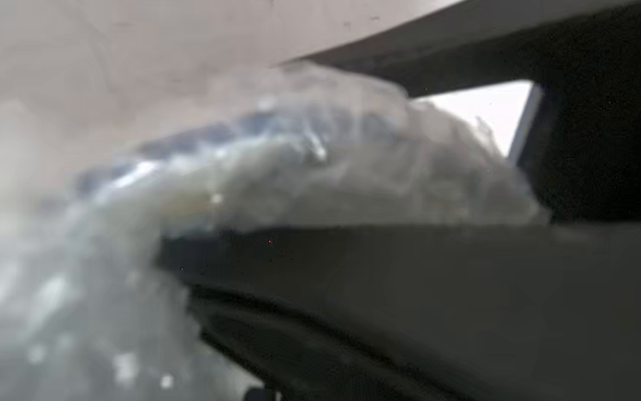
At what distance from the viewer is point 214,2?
10.2 centimetres

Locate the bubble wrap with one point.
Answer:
(27, 344)

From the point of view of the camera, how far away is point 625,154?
0.084 m

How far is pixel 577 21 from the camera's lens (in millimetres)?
71

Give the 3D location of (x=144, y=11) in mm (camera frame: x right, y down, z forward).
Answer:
(-35, -35, 92)

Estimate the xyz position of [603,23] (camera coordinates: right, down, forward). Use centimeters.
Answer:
(3.9, -2.3, 7.1)

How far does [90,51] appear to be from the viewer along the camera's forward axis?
0.087 meters

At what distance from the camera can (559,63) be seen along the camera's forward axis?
75 mm

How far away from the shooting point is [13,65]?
0.079 m

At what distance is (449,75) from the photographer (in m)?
0.078

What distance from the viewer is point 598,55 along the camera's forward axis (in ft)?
0.242
